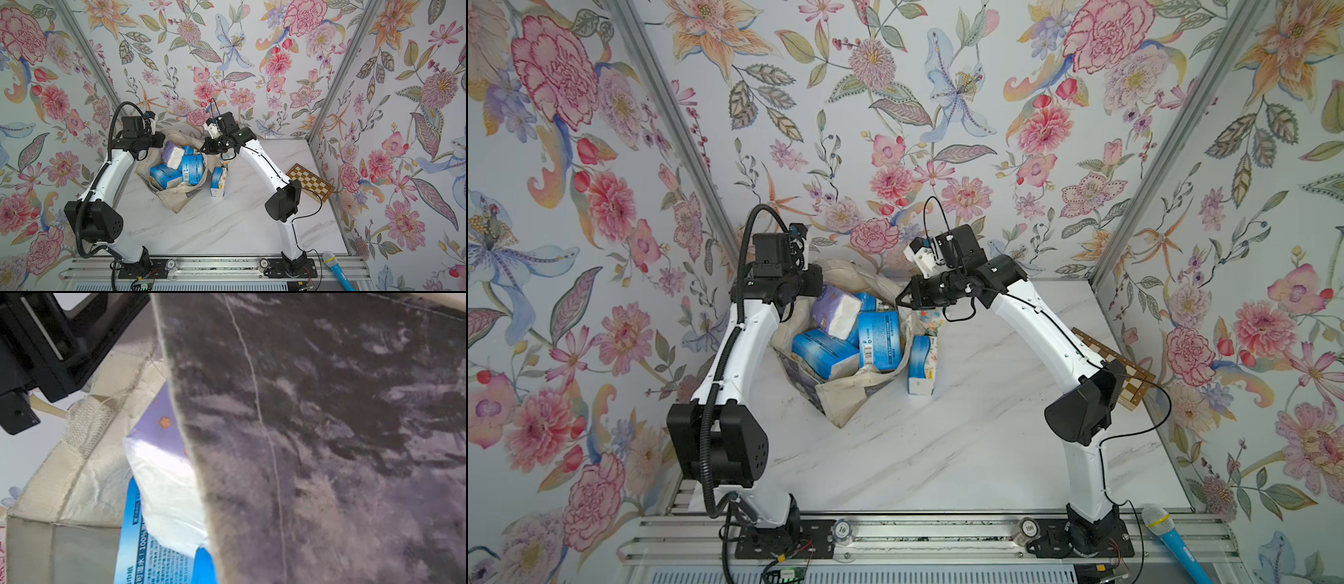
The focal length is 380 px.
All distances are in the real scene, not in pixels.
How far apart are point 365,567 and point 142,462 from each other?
118 millimetres

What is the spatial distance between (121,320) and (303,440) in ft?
0.45

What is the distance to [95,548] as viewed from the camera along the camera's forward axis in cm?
29.8

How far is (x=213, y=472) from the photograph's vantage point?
0.330 ft

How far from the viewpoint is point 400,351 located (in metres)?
0.16

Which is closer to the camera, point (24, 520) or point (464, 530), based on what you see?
point (464, 530)

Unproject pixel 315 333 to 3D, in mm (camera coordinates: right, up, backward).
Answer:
(31, 35, -140)

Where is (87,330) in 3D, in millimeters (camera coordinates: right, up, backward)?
(-71, 49, -216)

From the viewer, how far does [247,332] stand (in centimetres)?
12.6

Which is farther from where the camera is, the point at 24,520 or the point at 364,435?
the point at 24,520

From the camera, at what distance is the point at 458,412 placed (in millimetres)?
158

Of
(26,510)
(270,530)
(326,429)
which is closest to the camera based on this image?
(270,530)

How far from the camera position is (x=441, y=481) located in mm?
136

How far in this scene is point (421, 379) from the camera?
0.509 ft

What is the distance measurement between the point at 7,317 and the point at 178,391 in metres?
0.11

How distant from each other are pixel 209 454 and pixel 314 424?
0.128ft

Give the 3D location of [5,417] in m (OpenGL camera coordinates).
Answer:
(-0.098, 0.007, -0.189)

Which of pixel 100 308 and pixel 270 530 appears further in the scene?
pixel 100 308

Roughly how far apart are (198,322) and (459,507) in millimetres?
114

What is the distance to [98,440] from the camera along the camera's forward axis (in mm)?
276

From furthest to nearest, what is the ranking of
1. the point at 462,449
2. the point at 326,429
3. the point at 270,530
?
1. the point at 462,449
2. the point at 326,429
3. the point at 270,530

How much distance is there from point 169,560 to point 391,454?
6.68 inches

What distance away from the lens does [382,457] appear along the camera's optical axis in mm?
130
